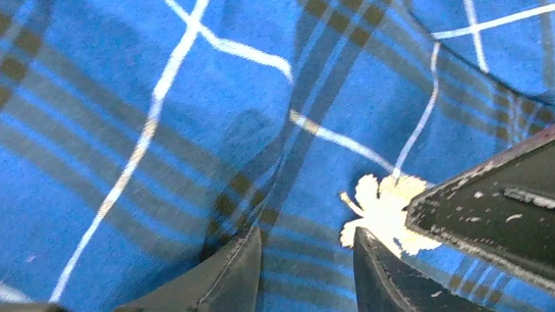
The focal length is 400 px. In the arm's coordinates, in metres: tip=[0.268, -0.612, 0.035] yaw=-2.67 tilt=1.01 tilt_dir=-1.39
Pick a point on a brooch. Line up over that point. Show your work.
Brooch: at (379, 209)
Spot straight below the gripper: (301, 237)
Error right in the image ≈ 0.037 m
Error up in the image ≈ 0.010 m
Image right, in the arm's axes = (cos(yaw), sin(yaw)) = (cos(-2.67), sin(-2.67)) = (-0.891, -0.454)
Image up, in the arm's axes = (-sin(yaw), cos(yaw)) = (0.454, -0.891)
Move = error right · image right + error up · image up = 0.037 · (-0.891, -0.454) + 0.010 · (0.454, -0.891) = (-0.028, -0.026) m
Goal = tip + move = (0.268, -0.612) + (-0.028, -0.026) = (0.240, -0.638) m
Length of the move = √((-0.028)² + (-0.026)²) = 0.038 m
Lined up already (within 0.02 m)? 0.038 ≥ 0.02, so no
